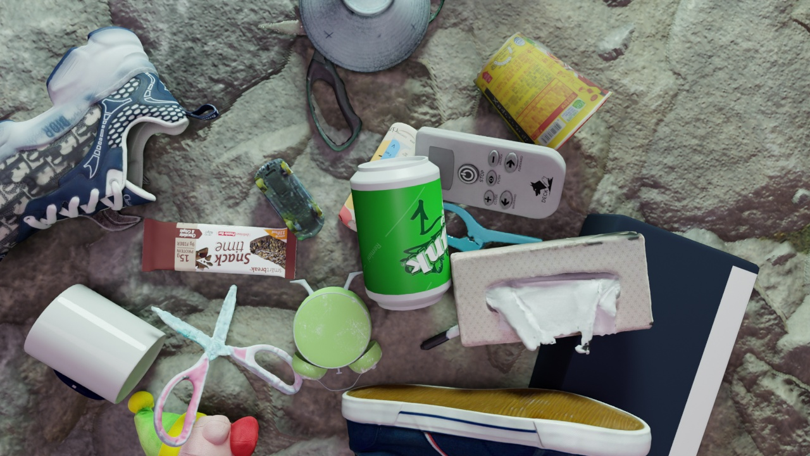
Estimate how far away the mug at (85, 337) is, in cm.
57.8
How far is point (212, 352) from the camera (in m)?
0.569
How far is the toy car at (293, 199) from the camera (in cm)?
60.5
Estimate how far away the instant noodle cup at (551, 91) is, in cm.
59.3
